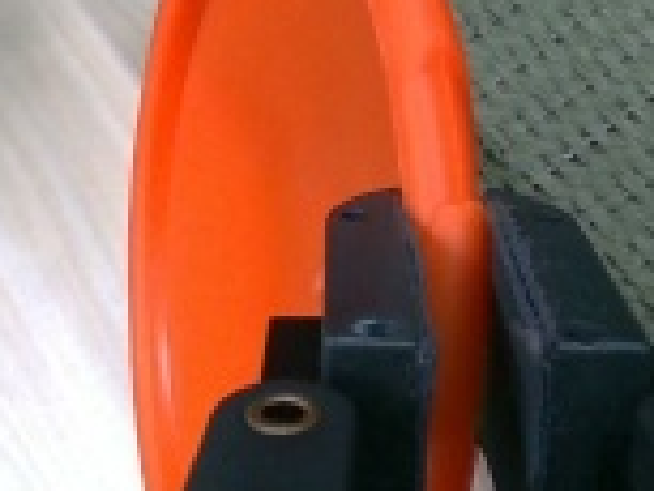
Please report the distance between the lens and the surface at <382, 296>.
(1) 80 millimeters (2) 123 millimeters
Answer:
(1) 80 millimeters
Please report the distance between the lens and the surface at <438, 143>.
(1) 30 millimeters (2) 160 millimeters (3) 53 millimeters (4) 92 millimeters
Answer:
(4) 92 millimeters
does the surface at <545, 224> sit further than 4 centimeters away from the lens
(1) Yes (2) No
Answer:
(1) Yes
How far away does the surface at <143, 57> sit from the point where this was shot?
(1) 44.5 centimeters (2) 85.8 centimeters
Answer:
(1) 44.5 centimeters
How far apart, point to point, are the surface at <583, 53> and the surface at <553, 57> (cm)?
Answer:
1.2 centimeters.
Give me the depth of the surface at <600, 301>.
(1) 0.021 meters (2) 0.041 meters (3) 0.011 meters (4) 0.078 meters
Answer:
(4) 0.078 meters
